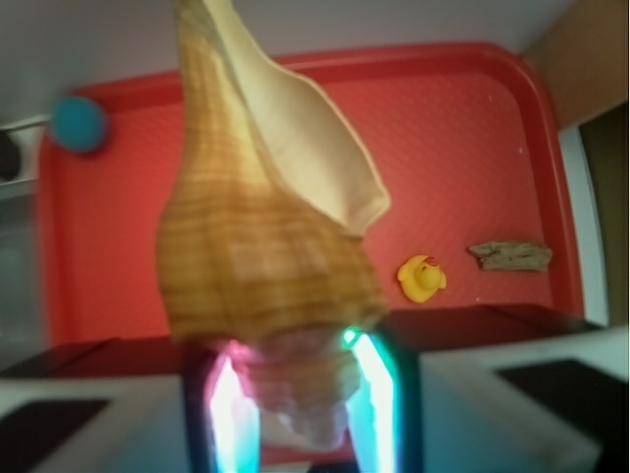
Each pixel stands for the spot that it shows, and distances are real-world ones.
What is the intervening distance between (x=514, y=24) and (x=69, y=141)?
340 mm

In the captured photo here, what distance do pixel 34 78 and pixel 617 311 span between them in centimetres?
50.2

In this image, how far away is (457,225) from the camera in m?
0.246

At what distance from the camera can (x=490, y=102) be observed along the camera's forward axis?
25.3 centimetres

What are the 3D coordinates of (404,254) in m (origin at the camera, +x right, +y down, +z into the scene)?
(0.079, 0.010, 0.244)

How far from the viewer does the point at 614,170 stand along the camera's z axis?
238 mm

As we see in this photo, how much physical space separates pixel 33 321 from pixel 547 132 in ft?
1.418

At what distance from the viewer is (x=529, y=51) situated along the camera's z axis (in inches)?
9.78

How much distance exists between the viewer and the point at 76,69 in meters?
0.224

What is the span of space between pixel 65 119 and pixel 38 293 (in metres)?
0.135

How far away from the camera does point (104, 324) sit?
23.8 centimetres

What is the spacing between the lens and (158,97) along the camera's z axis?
0.798 feet

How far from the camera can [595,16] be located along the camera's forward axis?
0.177m

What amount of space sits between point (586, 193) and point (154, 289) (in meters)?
0.360

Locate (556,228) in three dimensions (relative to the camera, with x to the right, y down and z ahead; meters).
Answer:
(0.200, -0.010, 0.240)

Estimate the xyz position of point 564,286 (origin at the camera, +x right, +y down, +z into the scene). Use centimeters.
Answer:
(20.7, 3.5, 23.8)

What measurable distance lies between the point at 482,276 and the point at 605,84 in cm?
15.6

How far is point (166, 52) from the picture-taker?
0.731ft
